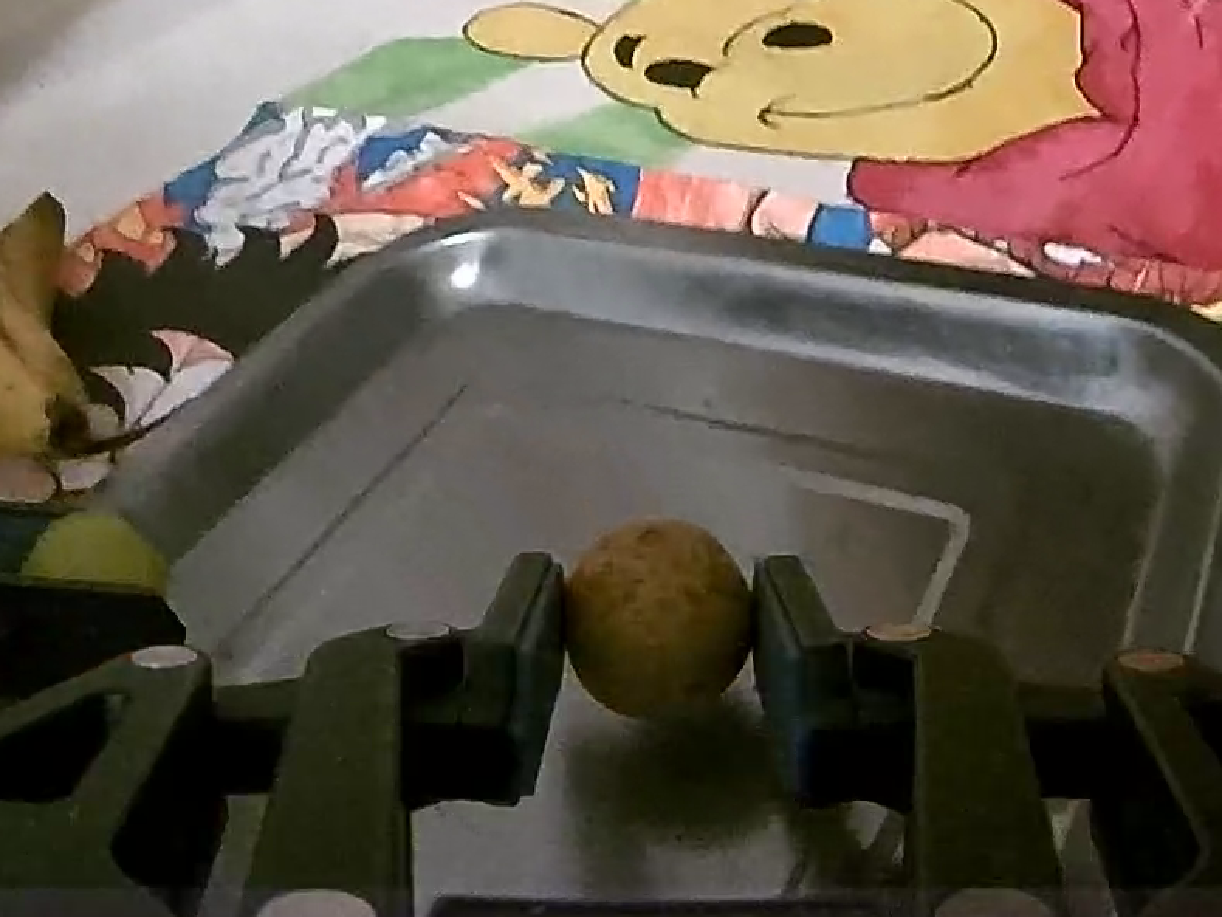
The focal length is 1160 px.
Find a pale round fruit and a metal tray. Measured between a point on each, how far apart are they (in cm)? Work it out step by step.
Pale round fruit: pixel (657, 592), depth ≈ 13.4 cm
Metal tray: pixel (1061, 473), depth ≈ 19.4 cm
Offset across the image ≈ 7.1 cm
Depth offset = 19.4 - 13.4 = 6.0 cm
Distance = √(offset across the image² + depth offset²) = √(7.1² + 6.0²) = 9.3 cm
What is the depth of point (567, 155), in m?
0.328
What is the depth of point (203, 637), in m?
0.192
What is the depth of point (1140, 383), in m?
0.200
